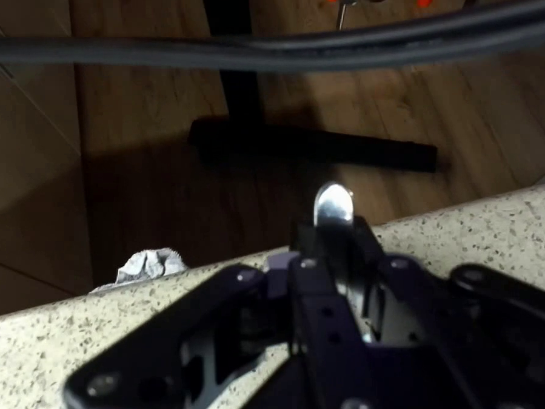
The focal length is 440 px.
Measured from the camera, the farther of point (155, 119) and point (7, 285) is point (155, 119).
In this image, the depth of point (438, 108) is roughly 4.3ft.
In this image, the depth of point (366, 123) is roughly 4.3ft.
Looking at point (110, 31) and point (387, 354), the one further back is point (110, 31).
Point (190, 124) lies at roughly 4.3ft from the camera.
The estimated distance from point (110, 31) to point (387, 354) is 5.1ft.
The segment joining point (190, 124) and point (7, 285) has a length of 2.5ft.
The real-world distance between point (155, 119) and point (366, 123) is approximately 2.0ft.
